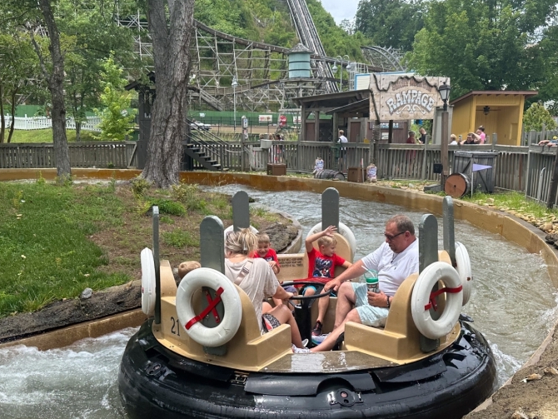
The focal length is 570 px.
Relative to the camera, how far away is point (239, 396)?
3288 millimetres

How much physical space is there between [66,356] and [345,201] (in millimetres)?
11003

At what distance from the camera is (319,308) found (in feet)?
14.8

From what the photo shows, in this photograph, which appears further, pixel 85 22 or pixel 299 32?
pixel 299 32

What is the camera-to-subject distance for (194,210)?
33.7 ft

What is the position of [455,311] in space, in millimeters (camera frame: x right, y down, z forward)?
(1127, 653, 3652)

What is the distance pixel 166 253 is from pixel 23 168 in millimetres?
13820

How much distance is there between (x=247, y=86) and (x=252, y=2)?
70.5 feet

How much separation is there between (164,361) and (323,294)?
49.8 inches

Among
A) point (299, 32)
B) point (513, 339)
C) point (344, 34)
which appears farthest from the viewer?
point (344, 34)

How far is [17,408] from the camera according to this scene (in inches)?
164

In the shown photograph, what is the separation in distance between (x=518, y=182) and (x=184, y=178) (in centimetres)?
1030

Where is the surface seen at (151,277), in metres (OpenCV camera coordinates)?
(-0.89, 0.48, 3.98)

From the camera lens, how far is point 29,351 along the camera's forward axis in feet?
16.5

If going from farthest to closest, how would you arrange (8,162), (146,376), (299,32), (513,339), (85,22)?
(299,32) > (85,22) > (8,162) > (513,339) > (146,376)

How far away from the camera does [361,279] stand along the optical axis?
222 inches

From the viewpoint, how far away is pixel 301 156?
1979cm

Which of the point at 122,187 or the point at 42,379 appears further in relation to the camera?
the point at 122,187

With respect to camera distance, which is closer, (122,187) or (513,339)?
(513,339)

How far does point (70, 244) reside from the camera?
7330 millimetres

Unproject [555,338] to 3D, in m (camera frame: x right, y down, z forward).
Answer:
(2.22, 1.04, 4.58)

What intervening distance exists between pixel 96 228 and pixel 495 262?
592 cm

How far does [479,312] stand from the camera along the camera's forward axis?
6.52 m
